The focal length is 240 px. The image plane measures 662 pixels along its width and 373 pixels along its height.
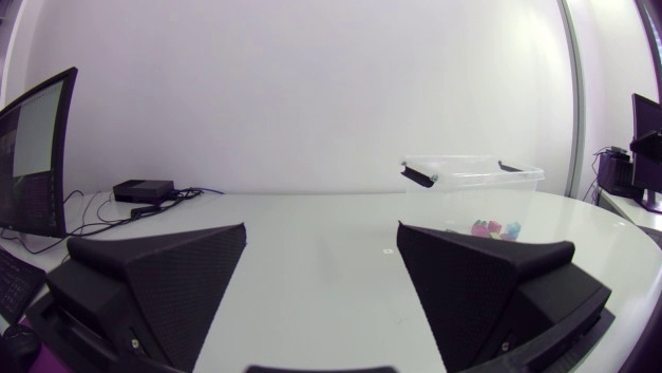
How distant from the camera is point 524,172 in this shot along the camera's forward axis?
12.83 inches

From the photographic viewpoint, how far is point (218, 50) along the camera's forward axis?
646 millimetres

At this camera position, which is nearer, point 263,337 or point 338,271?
point 263,337

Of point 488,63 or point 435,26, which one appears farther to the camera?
point 488,63

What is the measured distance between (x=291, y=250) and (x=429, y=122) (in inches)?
24.67

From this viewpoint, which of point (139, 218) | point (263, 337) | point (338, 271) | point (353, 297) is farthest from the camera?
point (139, 218)

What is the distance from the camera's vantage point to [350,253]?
45.8cm

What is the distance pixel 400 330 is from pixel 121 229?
667mm

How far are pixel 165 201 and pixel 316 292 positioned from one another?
0.64 metres

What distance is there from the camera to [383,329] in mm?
268

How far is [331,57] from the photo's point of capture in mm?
683

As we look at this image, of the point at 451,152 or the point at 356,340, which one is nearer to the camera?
the point at 356,340

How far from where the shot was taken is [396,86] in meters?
0.72

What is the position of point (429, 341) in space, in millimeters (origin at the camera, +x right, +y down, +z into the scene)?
(124, 196, 236)

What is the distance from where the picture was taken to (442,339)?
0.220ft

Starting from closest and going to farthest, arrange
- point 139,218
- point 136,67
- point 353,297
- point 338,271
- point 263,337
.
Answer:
point 263,337, point 353,297, point 338,271, point 139,218, point 136,67

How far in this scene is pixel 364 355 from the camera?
22.8cm

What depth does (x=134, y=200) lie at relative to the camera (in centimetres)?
63.0

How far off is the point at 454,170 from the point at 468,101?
0.43 m

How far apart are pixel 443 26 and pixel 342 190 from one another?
2.343 feet

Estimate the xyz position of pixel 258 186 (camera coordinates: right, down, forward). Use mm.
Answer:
(-252, 2, 803)

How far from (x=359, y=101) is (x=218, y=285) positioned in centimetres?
73.8

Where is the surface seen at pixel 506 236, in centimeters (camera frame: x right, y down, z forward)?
(35.4, 10.7, 38.3)
